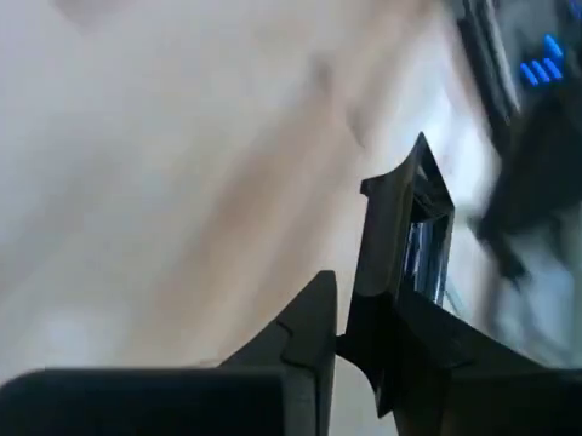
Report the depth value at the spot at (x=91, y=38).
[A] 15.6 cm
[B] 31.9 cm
A
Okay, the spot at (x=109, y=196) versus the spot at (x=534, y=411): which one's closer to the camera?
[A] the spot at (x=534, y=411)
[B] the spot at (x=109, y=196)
A
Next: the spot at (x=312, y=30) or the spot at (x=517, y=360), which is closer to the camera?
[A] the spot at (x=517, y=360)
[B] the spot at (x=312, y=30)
A
